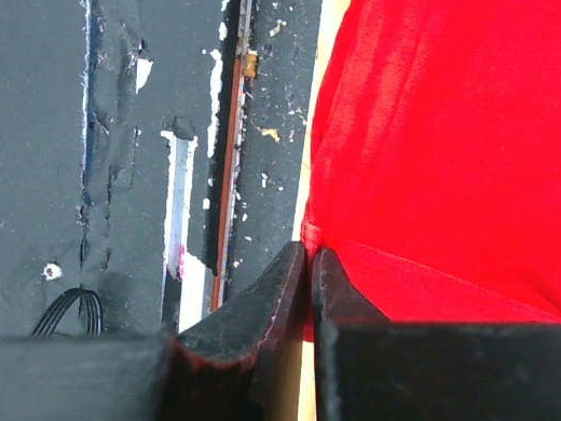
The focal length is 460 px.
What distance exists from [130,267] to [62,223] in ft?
0.129

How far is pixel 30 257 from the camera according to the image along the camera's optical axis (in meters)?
0.238

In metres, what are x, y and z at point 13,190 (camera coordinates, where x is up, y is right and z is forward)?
(0.010, -0.128, 0.236)

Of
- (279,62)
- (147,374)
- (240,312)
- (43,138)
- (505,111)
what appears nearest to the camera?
(147,374)

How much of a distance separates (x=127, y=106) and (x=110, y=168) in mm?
29

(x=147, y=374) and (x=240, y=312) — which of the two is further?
(x=240, y=312)

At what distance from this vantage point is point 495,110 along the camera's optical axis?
14.1 centimetres

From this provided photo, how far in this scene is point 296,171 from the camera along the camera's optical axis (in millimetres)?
205

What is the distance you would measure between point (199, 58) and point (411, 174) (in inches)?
3.93

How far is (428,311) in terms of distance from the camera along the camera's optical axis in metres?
0.156

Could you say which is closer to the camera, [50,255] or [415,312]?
[415,312]

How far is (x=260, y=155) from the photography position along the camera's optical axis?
0.689ft

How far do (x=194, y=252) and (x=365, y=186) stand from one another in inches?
3.57

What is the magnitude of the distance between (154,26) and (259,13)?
4.4 cm

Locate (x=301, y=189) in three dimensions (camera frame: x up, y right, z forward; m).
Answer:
(0.009, 0.010, 0.200)

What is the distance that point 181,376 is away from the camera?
0.139 feet

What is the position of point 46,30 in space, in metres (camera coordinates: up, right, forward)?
(0.079, -0.102, 0.212)

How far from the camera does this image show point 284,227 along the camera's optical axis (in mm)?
212

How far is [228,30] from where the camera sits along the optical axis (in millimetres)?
187

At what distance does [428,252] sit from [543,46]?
0.074 metres

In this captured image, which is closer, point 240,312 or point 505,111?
point 240,312

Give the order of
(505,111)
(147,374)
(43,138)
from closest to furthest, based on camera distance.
(147,374) → (505,111) → (43,138)

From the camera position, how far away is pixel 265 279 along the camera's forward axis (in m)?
0.111
